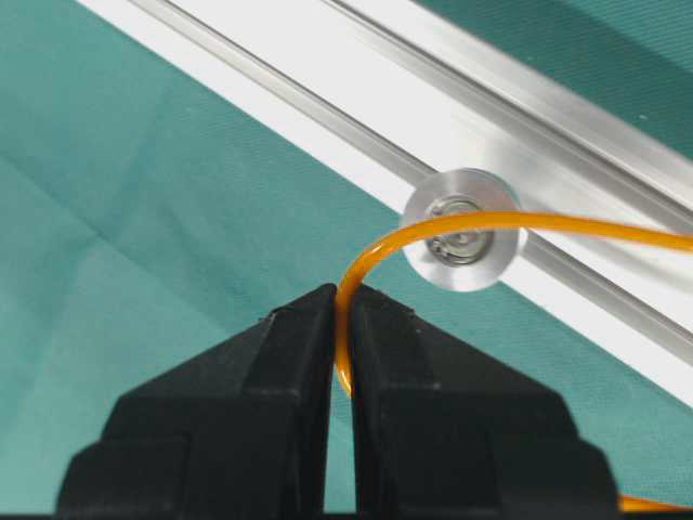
pixel (x=16, y=73) observed depth = 327 mm
depth separation the rail near (x=585, y=130) to pixel (x=87, y=288) = 119 mm
camera depth of pixel (x=427, y=124) = 231 mm
nearer to lens (pixel (x=623, y=91) / pixel (x=249, y=459)) = pixel (x=249, y=459)
measured depth of pixel (x=575, y=142) = 219 mm
pixel (x=276, y=91) z distance from camera = 251 mm
true distance pixel (x=16, y=73) to pixel (x=87, y=288) = 105 mm
